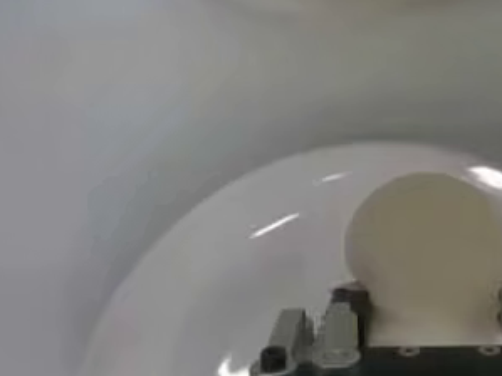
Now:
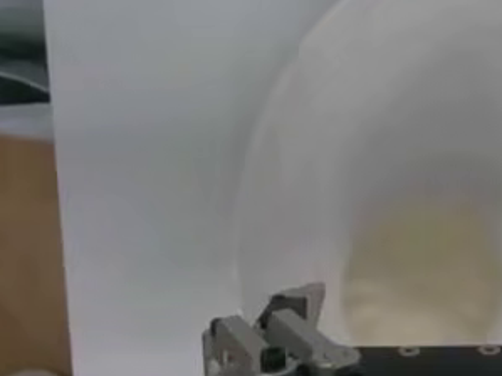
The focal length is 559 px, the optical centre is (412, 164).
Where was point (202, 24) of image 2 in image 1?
[34, 234]
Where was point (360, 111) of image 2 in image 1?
[192, 320]
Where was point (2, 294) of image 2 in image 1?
out of view
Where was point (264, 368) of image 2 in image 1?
on the gripper
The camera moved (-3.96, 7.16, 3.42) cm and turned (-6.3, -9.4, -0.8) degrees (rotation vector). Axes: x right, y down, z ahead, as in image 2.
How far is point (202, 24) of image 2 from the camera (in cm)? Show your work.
In image 1: (34, 234)
Lens distortion: small
Corrected for the turn = (34, 234) rotated by (6.3, 9.4, 0.8) degrees = (157, 164)
Shift in y = 164 - 24 = 140 px
Pixels from centre = 164 - 164 = 0 px
Depth = (focal length * move down - pixels from centre * move ahead) / shift = (559 * 7.16 - 0 * 3.42) / 140 = (4002.44 - 0) / 140 = 4002.44 / 140 = 28.6 cm
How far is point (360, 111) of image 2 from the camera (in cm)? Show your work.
In image 1: (192, 320)
Lens distortion: small
Corrected for the turn = (192, 320) rotated by (6.3, 9.4, 0.8) degrees = (295, 247)
Shift in y = 247 - 111 = 136 px
Pixels from centre = 247 - 164 = 83 px
Depth = (focal length * move down - pixels from centre * move ahead) / shift = (559 * 7.16 - 83 * 3.42) / 136 = (4002.44 - 283.86) / 136 = 3718.58 / 136 = 27.3 cm
